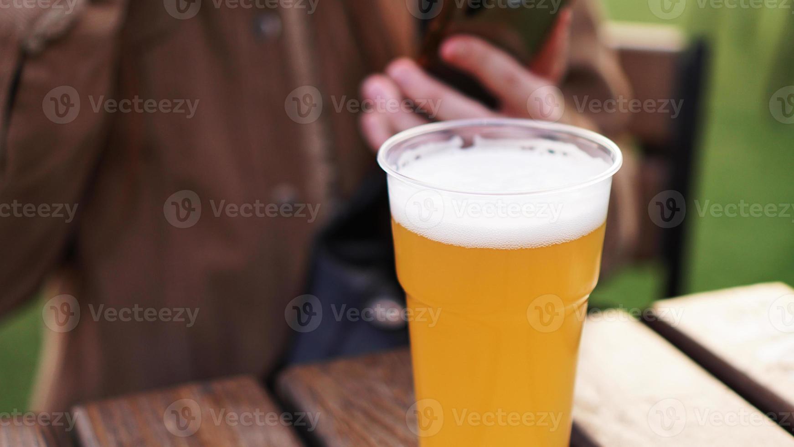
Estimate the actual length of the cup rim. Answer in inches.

3.7

